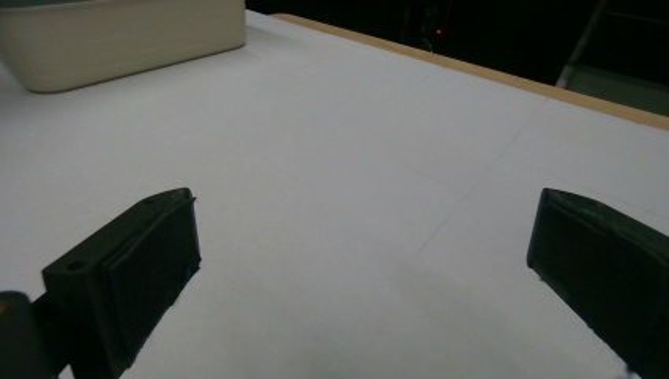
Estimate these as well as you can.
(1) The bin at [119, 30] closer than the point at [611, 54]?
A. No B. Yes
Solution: B.
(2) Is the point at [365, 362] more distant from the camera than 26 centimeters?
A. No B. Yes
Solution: A.
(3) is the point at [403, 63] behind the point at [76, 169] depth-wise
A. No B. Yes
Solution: B.
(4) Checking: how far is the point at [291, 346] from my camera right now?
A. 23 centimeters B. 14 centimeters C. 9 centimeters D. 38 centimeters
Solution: B.
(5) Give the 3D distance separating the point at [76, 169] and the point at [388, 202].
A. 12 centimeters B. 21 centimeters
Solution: B.
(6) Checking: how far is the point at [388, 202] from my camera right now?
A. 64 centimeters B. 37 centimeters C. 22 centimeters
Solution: C.
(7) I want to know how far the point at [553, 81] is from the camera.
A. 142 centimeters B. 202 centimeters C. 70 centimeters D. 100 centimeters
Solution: A.
